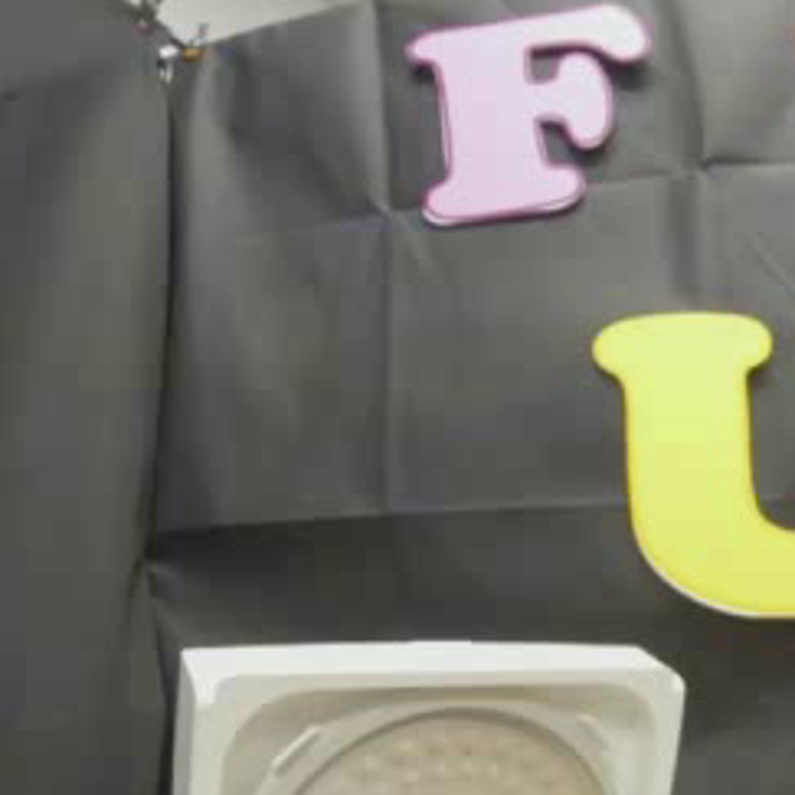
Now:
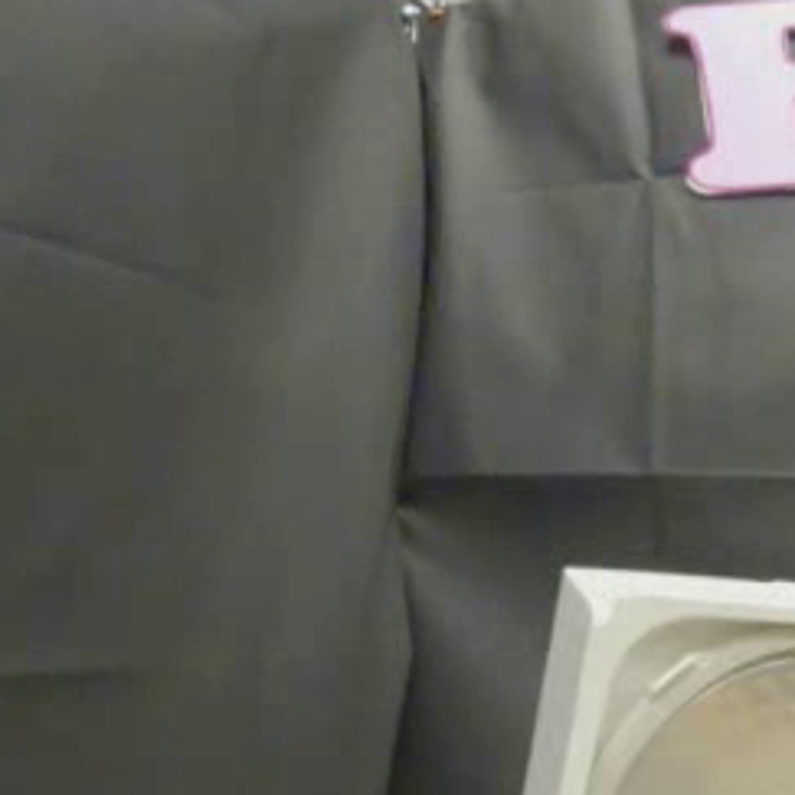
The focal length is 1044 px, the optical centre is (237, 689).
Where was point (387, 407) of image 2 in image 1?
[131, 463]
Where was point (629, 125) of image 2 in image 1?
[370, 160]
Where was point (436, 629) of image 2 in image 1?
hidden
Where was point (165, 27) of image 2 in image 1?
out of view
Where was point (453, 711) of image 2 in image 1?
hidden
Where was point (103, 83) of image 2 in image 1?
out of view
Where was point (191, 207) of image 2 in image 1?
out of view
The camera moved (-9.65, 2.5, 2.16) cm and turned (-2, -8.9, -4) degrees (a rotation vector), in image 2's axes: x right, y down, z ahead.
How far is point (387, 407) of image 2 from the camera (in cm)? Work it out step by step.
In image 1: (131, 463)
Lens distortion: too large to triangulate
Depth by eye: about 121.8 cm
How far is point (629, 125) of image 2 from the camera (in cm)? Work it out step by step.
In image 1: (370, 160)
Lens distortion: too large to triangulate
Depth by eye: about 107.4 cm
